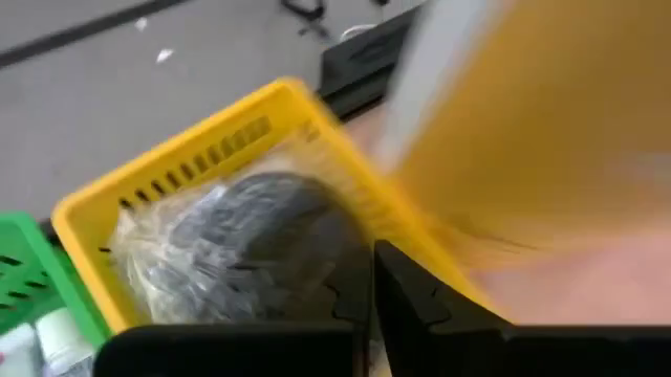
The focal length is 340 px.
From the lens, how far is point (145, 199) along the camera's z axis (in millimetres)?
149

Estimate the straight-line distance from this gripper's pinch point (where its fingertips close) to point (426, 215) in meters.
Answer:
0.046

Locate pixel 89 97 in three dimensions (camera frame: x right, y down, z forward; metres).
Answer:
(-0.743, -0.284, 1.005)

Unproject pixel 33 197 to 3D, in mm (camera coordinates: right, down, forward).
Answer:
(-808, 12, 890)

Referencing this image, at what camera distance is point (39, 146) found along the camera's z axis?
0.938 meters

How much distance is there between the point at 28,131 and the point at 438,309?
1273 millimetres

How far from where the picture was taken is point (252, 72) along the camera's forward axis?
1097 mm

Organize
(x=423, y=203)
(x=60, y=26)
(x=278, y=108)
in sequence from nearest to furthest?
(x=423, y=203), (x=278, y=108), (x=60, y=26)

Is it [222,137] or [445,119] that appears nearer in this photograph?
[445,119]

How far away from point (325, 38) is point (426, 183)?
46.10 inches

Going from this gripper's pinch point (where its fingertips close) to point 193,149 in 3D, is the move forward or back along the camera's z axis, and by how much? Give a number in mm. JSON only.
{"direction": "forward", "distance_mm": 39}

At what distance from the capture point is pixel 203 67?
1085mm

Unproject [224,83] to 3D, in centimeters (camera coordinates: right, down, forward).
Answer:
(-35.9, -34.8, 107.4)

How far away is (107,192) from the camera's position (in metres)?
0.134

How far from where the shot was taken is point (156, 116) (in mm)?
1009

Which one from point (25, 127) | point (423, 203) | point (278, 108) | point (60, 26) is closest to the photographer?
point (423, 203)

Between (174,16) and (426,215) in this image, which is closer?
(426,215)

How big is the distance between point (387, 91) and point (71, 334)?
0.673ft

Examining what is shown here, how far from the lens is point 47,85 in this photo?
39.53 inches

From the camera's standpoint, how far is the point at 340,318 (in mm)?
60

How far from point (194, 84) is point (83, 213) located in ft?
3.460

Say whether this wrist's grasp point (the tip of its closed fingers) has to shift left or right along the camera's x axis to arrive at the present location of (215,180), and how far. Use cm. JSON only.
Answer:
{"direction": "left", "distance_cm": 7.2}

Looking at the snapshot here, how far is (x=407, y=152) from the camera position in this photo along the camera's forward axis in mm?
131

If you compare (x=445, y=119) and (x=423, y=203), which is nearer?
(x=445, y=119)

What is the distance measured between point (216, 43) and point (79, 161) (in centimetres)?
55.0

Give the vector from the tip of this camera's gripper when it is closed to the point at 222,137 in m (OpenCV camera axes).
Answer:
(-0.063, -0.044, 0.046)

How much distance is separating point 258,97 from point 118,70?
1154 mm
